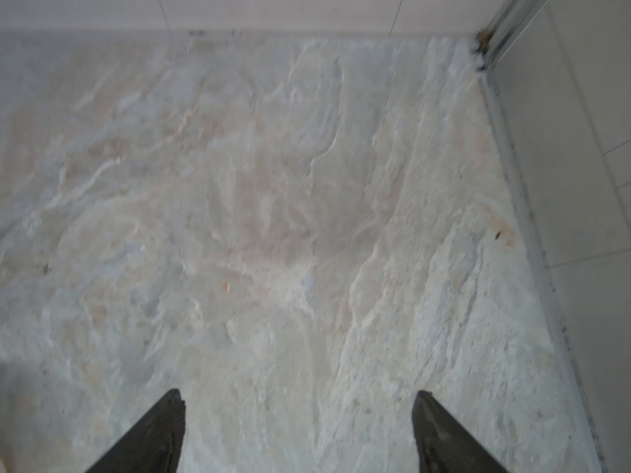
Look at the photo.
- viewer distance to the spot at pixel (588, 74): 29 centimeters.
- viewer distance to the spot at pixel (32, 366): 24 centimeters.
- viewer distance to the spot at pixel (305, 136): 34 centimeters.
